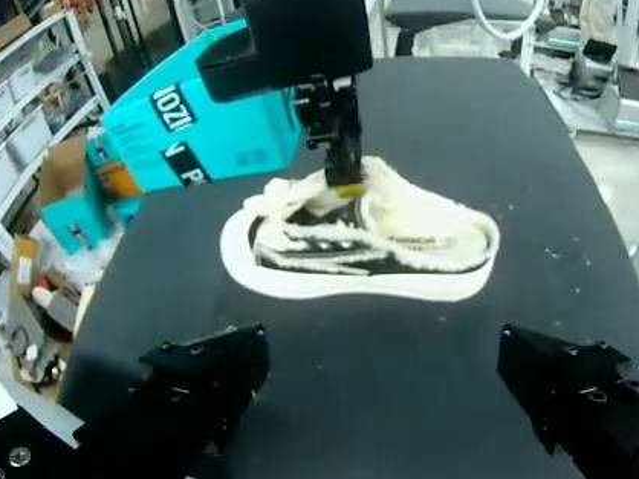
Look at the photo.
Determine the distance from point (622, 190) to point (515, 147). I need it in meters. A rough figure will do. Digits only.
1.36
Between point (407, 123) and point (622, 190), which is nearer the lens?
point (407, 123)
In this picture, how far from the camera is point (515, 147), in meters? A rough figure will do. Digits only.
0.37
What's the camera's distance to point (543, 202), in meters? A rough figure will do. Digits only.
0.30
Quick one: depth of point (554, 277), in meters? A rough figure will do. Digits only.
0.24
Give the depth of point (324, 283) relative to the camera. I need it in meters. A rough figure will do. Digits only.
0.29
how far is it point (324, 283) to point (543, 202)
I need it in meters. A rough figure will do. Digits only.
0.26
distance point (407, 123) and point (159, 358)
I need it in meters. A rough figure will do. Digits only.
0.46
